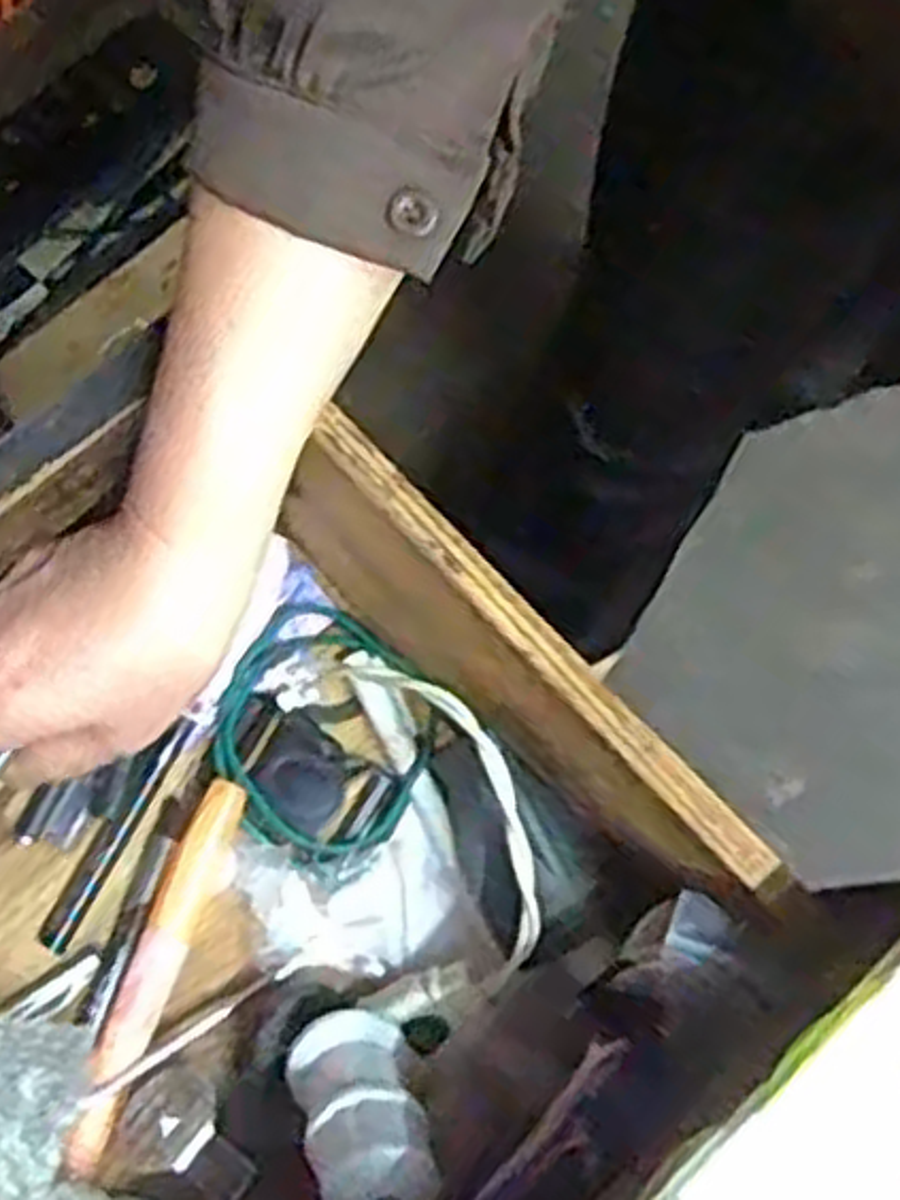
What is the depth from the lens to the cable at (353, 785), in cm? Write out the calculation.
Edge pixels: (378, 639), (255, 841)
True size parallel to the image plane ≈ 8.5 cm
Size in the image = √((378 - 255)² + (841 - 639)²) = 237 px
Focal length ≈ 1300 px
Distance from the camera = focal length × true size / size in the image = 1300 × 8.5 / 237 = 46.6 cm
